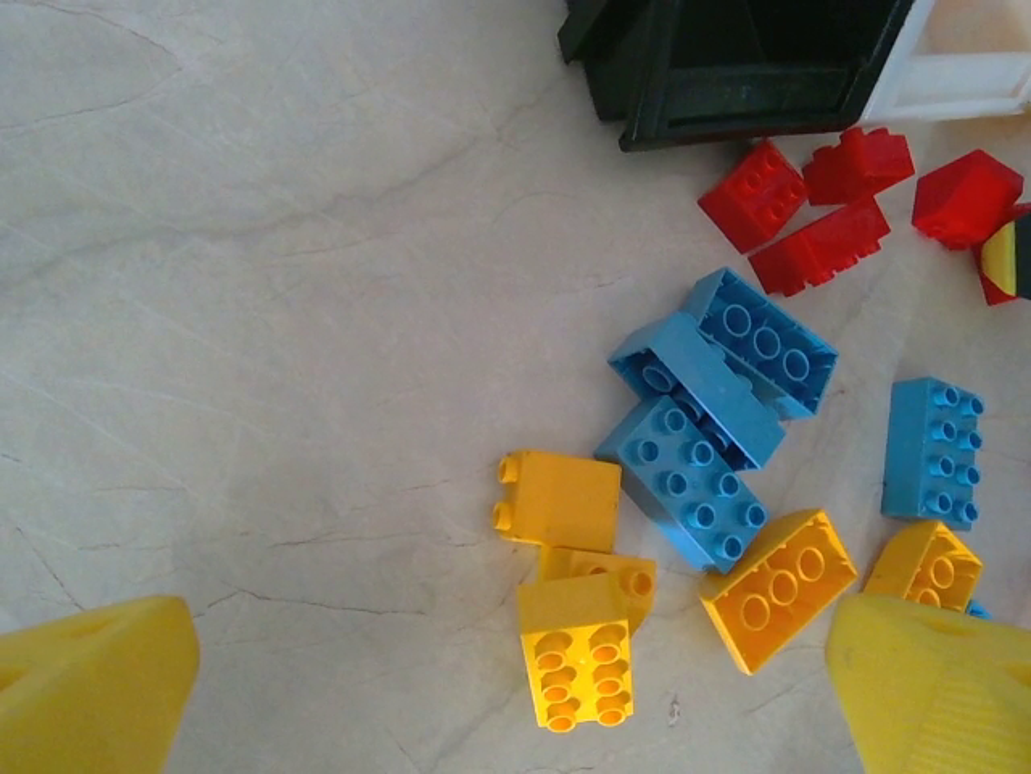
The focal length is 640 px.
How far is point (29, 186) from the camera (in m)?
0.196
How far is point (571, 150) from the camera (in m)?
0.262
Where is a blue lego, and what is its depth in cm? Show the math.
Location: (785, 362)
Opposite edges: (692, 292), (822, 395)
Apparent size = √((822 - 692)² + (395 - 292)²) = 166 px
Actual size ≈ 6.8 cm
Depth = focal length · actual size / apparent size = 640 · 6.8 / 166 = 26.2 cm
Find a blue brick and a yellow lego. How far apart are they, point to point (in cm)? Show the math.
Blue brick: at (679, 479), depth ≈ 23.0 cm
Yellow lego: at (796, 568), depth ≈ 24.1 cm
Gap across the image ≈ 6.0 cm
Depth gap = 24.1 - 23.0 = 1.1 cm
Total distance = √(gap across the image² + depth gap²) = √(6.0² + 1.1²) = 6.1 cm
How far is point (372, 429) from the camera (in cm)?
21.8
